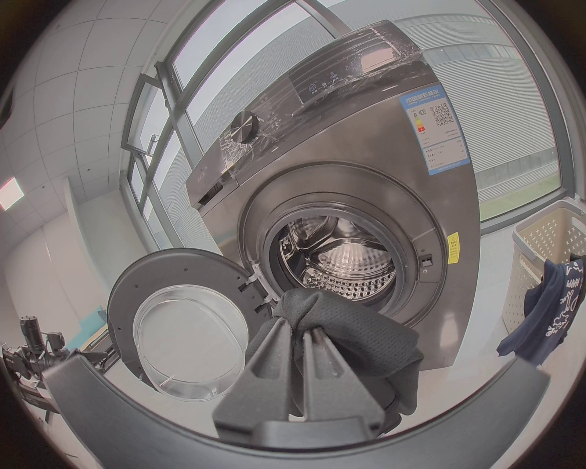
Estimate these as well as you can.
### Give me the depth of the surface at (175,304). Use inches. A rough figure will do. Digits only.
12

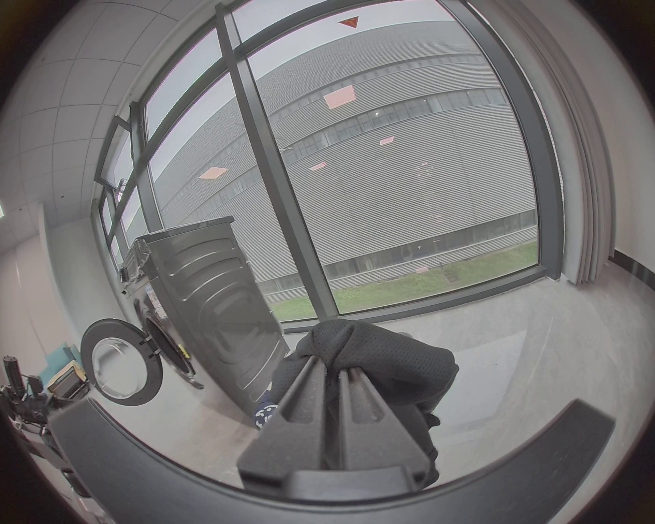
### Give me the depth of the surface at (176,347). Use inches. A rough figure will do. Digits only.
18

